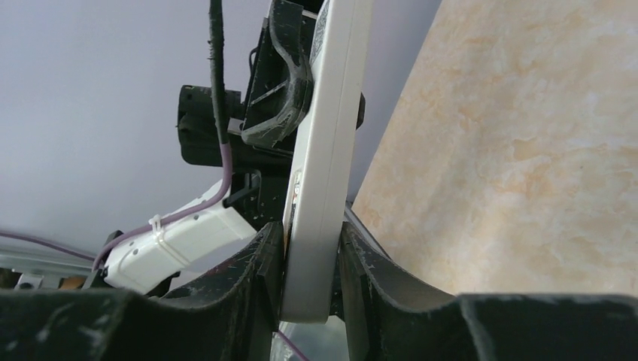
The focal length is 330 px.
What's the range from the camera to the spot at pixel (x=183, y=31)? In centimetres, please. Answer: Roughly 58.2 centimetres from the viewpoint.
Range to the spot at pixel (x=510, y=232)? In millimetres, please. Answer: 375 millimetres or so.
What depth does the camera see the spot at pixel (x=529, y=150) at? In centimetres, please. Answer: Somewhere near 38.0 centimetres.
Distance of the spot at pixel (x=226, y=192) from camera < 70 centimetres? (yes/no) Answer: Yes.
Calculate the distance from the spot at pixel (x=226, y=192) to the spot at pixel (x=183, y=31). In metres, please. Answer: roughly 0.409 metres
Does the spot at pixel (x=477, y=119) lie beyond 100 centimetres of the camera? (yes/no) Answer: No.
